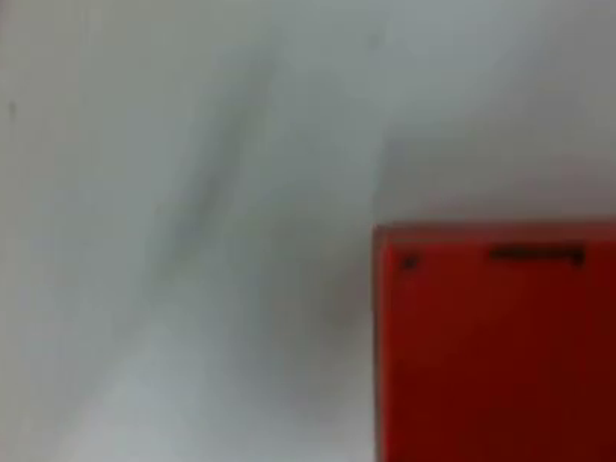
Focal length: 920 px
Tell me if point (562, 267) is farther away than point (574, 218). (yes/no) No.
Is point (607, 354) or point (113, 249) the nearer one? Point (607, 354).
Depth reading at point (184, 378)? 17.0cm.
I wonder if point (40, 118) is further away from the camera than point (514, 385). (yes/no) Yes.
